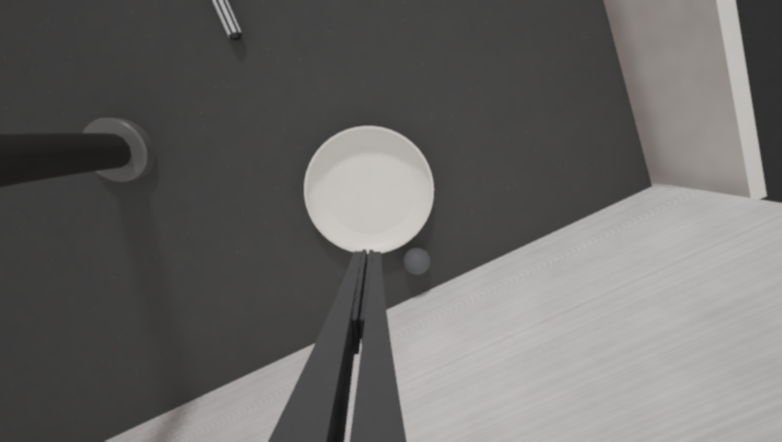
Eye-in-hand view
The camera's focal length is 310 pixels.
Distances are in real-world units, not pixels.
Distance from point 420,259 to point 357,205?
13.0 cm
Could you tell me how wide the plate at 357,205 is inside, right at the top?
19.0 cm
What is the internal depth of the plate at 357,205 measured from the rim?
2.1 cm
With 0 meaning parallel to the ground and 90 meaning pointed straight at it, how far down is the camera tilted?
75 degrees
